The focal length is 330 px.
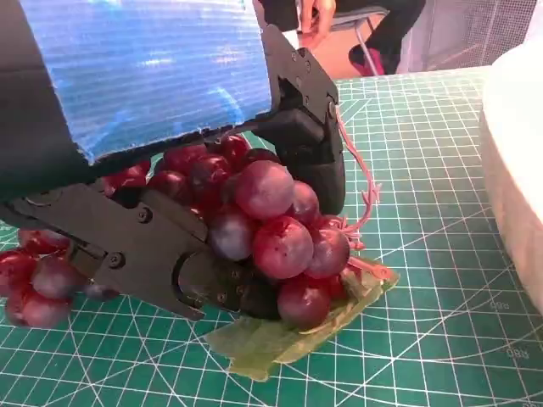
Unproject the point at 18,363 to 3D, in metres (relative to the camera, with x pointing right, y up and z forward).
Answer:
(-0.103, -0.064, 0.135)

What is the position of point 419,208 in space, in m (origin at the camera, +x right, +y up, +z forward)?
(0.074, -0.001, 0.164)

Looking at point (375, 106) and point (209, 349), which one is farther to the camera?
point (375, 106)

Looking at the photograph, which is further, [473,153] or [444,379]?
[473,153]

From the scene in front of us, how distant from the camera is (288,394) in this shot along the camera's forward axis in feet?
0.359

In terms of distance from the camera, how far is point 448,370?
0.108 metres

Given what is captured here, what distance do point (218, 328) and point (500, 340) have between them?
9.8 centimetres

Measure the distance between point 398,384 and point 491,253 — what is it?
0.071 meters

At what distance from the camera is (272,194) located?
0.098m

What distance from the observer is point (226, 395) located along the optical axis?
112 millimetres

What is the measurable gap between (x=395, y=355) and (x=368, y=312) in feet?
0.059

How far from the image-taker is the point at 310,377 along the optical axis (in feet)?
0.369

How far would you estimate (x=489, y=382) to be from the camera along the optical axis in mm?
103

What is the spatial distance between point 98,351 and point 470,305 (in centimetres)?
14.6

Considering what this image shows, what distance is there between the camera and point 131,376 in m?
0.122

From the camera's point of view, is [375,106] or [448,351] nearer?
[448,351]

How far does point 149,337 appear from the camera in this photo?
133 mm
